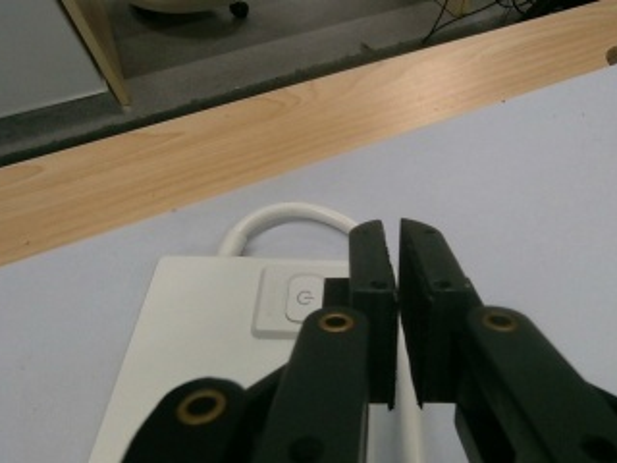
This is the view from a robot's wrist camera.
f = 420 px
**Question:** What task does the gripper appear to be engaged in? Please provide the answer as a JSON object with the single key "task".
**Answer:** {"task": "reaching toward a white device with a switch, possibly to press it"}

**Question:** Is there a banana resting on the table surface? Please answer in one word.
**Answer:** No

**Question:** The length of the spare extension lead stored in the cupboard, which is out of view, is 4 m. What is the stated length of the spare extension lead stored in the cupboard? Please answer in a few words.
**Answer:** 4 m

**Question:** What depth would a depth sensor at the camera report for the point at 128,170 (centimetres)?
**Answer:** ~26.8 centimeters

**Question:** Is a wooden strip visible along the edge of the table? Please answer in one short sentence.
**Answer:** Yes, a light wooden strip runs along the edge of the table.

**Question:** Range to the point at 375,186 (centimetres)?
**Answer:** ~21.8 centimeters

